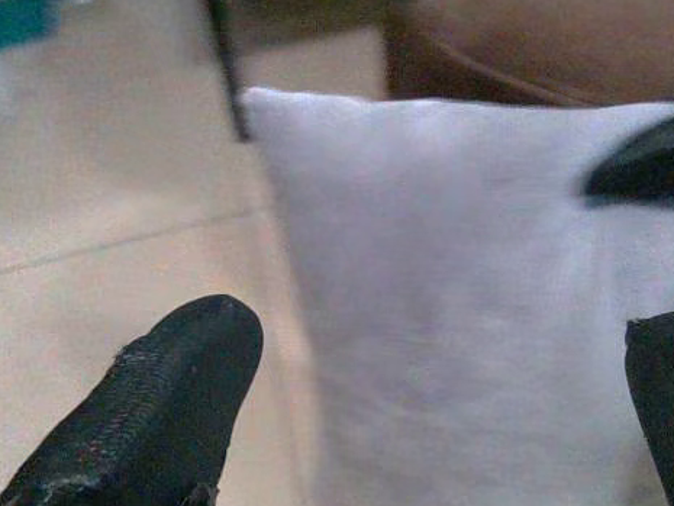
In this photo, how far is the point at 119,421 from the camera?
0.065 meters

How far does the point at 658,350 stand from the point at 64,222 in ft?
3.090

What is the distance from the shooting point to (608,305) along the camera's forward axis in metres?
0.270

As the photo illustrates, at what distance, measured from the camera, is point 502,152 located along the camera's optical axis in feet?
0.881

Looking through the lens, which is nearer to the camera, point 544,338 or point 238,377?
point 238,377

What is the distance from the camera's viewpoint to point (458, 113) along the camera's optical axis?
280 mm

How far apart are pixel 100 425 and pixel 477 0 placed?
1.478ft

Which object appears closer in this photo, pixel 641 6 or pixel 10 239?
pixel 641 6

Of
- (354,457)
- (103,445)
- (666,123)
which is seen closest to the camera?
(103,445)

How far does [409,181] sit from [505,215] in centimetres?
4.9

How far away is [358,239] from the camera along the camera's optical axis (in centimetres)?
30.9

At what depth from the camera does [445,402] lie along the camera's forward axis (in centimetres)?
32.2

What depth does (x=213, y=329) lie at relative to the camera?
8.3 centimetres

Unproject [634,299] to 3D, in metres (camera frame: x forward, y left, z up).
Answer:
(0.266, -0.140, -0.022)

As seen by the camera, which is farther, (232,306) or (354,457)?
(354,457)

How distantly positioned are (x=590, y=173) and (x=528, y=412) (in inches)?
5.23

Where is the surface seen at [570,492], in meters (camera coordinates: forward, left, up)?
(0.334, -0.140, -0.143)

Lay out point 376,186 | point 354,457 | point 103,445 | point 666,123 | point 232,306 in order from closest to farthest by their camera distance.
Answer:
point 103,445 < point 232,306 < point 666,123 < point 376,186 < point 354,457

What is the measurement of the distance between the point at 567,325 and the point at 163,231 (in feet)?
2.278

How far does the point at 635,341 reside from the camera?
94 mm

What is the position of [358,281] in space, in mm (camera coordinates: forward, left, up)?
(319, -12, -16)

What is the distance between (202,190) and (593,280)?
0.733 meters

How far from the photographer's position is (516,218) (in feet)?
0.886
